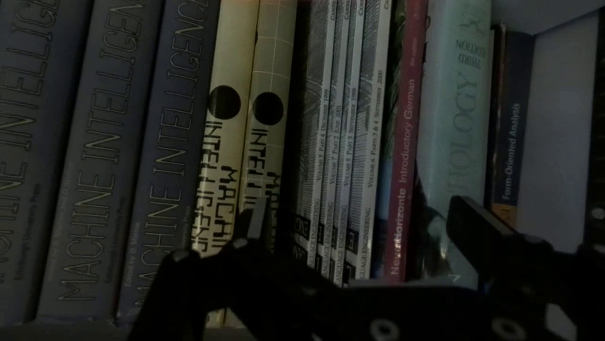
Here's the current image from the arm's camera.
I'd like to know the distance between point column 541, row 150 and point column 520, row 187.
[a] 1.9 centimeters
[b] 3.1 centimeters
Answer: [b]
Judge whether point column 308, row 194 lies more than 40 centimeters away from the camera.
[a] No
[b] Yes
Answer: [a]
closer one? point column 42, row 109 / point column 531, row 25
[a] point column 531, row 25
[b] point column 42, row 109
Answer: [b]
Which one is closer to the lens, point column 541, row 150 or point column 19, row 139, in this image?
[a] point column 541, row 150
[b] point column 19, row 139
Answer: [b]
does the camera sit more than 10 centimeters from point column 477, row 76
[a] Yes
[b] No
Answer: [a]
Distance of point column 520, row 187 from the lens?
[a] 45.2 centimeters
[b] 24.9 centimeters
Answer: [b]
